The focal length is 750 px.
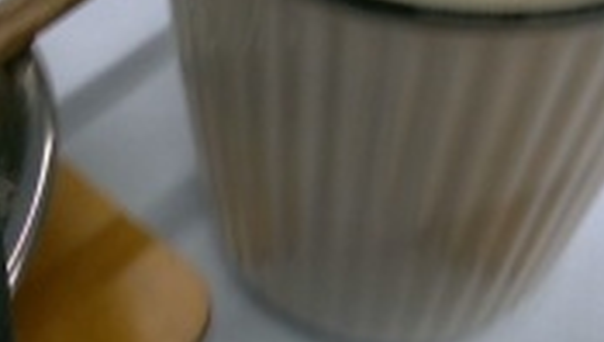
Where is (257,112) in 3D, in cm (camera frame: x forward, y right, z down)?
(11.5, -0.7, -0.9)

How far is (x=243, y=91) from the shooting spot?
0.373ft

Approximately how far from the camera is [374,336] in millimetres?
156

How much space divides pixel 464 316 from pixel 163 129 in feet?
0.303

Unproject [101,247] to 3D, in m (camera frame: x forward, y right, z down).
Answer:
(0.171, -0.046, 0.017)

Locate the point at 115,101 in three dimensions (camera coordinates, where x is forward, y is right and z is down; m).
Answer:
(0.203, -0.050, -0.019)

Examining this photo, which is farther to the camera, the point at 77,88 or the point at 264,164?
the point at 77,88

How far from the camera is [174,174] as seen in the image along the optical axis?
0.188 m

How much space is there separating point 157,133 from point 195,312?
2.15 inches

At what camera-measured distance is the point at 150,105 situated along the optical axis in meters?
0.202

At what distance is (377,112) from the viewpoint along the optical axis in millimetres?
103

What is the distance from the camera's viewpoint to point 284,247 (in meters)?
0.140

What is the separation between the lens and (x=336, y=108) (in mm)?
105

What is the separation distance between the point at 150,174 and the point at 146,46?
0.151 feet

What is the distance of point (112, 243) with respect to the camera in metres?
0.172

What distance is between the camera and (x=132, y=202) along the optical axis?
183 mm

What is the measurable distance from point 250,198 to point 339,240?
0.72 inches

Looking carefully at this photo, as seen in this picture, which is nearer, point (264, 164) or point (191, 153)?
point (264, 164)

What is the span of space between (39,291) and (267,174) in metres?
0.069

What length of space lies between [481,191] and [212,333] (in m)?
0.074
